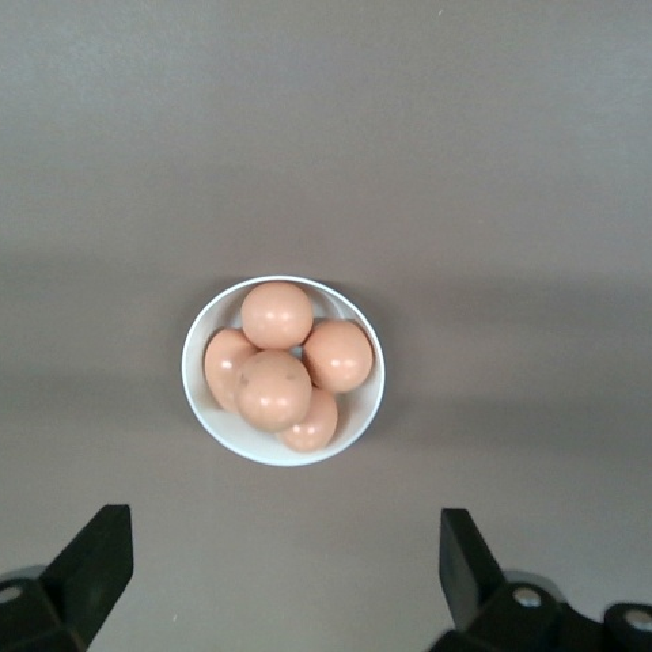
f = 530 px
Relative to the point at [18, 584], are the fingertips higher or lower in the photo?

In the photo, the fingertips appear higher than the point at [18, 584].

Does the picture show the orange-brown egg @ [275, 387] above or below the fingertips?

The orange-brown egg @ [275, 387] appears above the fingertips in the picture.

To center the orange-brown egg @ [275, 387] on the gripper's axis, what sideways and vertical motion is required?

For the TCP to aim directly at the orange-brown egg @ [275, 387], the required in-plane correction is 0.6 inches to the left and 0.6 inches up.

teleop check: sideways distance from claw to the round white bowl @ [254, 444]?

The lateral move that lines the hand up with the round white bowl @ [254, 444] is 1.3 inches to the left.

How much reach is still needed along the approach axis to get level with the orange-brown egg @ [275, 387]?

Ignoring sideways offset, the orange-brown egg @ [275, 387] is ahead of the fingertips along the gripper's pointing direction by 4.5 inches.

